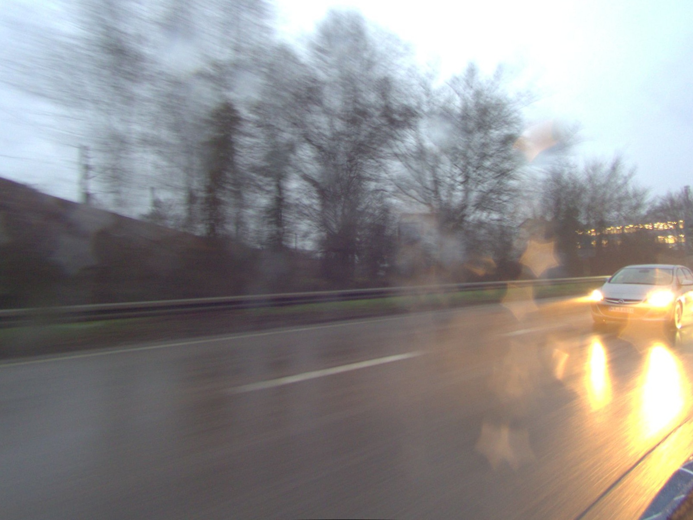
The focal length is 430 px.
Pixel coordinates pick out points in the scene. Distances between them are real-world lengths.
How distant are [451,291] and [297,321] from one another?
26.6ft

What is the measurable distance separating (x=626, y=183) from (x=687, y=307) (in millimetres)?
29556

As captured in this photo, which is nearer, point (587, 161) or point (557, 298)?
point (557, 298)

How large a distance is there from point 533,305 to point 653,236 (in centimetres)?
3930

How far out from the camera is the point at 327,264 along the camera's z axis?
60.2ft

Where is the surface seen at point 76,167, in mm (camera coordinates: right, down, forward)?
(-6741, -2234, 10720)

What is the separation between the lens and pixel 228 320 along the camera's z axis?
10094 millimetres

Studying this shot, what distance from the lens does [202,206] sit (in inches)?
504

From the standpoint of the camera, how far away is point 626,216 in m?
36.0

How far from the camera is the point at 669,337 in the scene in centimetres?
936

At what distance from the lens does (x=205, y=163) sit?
43.1 feet

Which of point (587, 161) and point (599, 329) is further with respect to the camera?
point (587, 161)

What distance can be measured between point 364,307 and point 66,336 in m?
7.73

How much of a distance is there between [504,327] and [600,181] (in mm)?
27443

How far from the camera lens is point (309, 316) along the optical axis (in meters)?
11.3

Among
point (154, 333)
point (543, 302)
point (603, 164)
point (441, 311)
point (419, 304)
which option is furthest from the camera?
point (603, 164)

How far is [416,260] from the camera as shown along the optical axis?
65.6 feet

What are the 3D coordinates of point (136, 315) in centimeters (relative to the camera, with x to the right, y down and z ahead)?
(-432, 109, 886)

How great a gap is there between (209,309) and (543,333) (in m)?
7.33

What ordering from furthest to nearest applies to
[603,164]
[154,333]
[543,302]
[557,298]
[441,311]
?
[603,164], [557,298], [543,302], [441,311], [154,333]

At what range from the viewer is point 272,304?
11074 millimetres

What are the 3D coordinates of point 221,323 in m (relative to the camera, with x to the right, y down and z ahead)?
(-2.85, 1.40, 9.84)

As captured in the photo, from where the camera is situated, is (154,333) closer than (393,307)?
Yes
